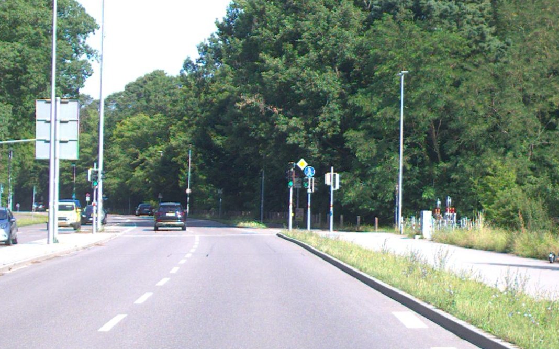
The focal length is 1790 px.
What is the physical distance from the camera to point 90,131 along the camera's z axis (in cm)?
6454

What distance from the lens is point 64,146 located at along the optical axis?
6440 cm

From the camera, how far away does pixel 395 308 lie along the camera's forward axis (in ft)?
81.9

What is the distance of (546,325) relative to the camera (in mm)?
19123

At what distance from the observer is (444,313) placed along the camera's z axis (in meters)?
23.3

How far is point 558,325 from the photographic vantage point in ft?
62.6

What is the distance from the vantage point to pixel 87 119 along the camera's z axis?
64.5 metres

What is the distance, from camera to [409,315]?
23678mm
